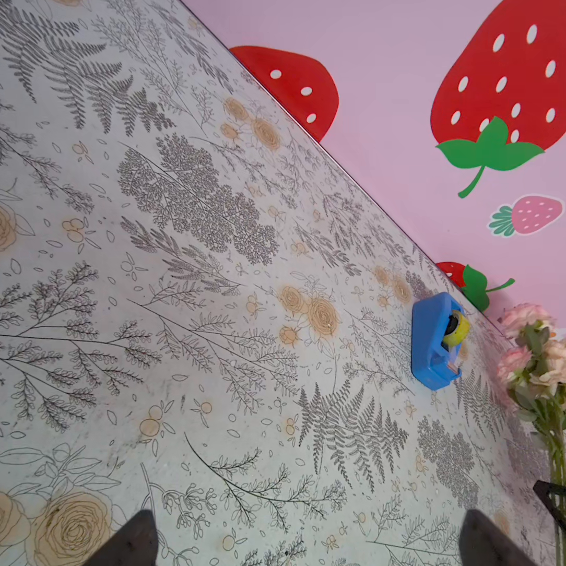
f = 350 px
| L/R of the blue dispenser at x=437, y=340 w.r.t. gripper | right |
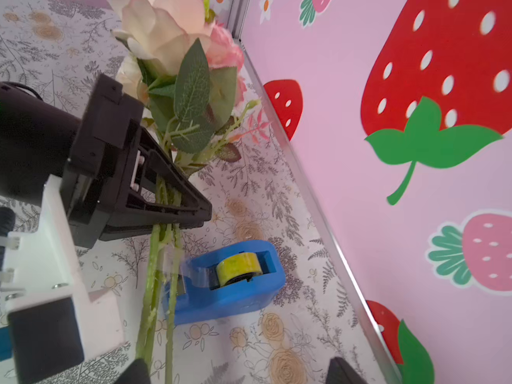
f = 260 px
| L/R of the bouquet at x=189, y=80 w.r.t. gripper | left |
